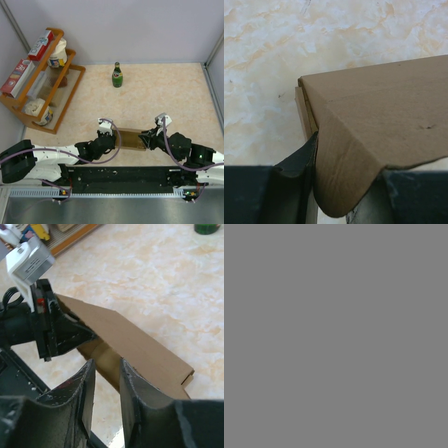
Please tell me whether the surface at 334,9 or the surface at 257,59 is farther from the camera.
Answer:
surface at 334,9
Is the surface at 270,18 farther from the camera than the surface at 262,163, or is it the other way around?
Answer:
surface at 270,18
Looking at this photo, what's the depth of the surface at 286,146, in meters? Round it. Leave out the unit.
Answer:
0.19
